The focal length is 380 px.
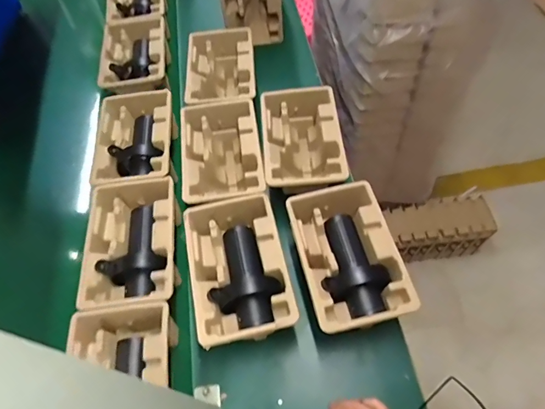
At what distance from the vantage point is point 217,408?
581mm

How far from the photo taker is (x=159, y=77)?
0.82 m

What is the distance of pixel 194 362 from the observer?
24.27 inches

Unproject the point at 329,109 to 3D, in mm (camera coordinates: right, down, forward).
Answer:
(109, -182, 727)

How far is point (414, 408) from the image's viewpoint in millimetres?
565

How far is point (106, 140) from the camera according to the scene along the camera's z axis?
0.74 meters

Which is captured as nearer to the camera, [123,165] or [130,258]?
[130,258]

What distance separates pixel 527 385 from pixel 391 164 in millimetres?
892

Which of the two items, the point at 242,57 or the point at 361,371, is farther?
the point at 242,57

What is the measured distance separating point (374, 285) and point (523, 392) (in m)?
1.08

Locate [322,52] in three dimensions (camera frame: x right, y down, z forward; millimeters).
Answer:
(149, -455, 1143)

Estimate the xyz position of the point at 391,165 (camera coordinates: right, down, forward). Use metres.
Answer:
(0.358, -0.117, 1.147)

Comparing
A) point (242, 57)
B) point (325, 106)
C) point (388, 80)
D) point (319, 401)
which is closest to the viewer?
point (319, 401)

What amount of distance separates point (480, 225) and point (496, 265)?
11.78 inches

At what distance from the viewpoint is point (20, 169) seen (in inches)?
32.55

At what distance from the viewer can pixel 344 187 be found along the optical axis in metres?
0.64

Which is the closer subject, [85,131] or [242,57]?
[242,57]

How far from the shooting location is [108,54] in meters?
0.88

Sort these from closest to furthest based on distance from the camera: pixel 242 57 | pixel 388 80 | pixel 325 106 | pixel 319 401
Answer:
pixel 319 401 → pixel 325 106 → pixel 242 57 → pixel 388 80

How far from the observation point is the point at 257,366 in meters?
0.61

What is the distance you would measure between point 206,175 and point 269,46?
467 millimetres

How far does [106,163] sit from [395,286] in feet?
1.80

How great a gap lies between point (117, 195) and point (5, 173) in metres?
0.31
